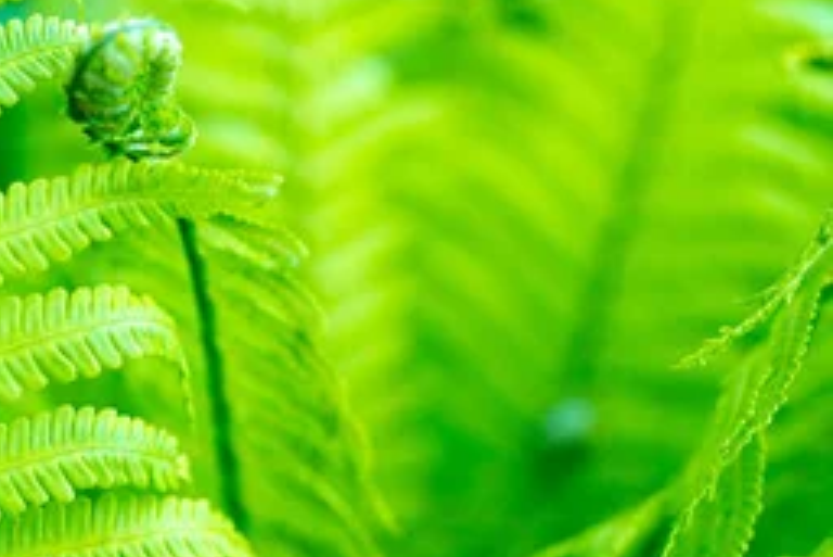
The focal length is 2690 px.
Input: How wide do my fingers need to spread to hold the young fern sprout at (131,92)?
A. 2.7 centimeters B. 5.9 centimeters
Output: A. 2.7 centimeters
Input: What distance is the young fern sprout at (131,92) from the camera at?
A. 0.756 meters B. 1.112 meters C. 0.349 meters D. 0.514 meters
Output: D. 0.514 meters
